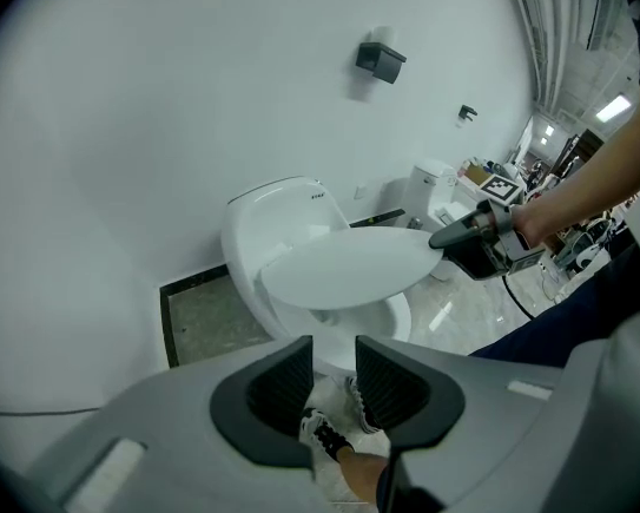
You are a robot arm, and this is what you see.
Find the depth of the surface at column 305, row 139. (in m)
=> roughly 0.671 meters
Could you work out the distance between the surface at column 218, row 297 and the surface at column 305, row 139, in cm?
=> roughly 90.1 centimeters
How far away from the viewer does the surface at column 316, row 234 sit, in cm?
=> roughly 63.5 centimeters
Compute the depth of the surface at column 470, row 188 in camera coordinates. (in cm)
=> roughly 127.6 centimeters
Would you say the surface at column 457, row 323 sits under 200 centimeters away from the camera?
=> yes
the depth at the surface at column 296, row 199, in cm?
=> roughly 53.5 centimeters
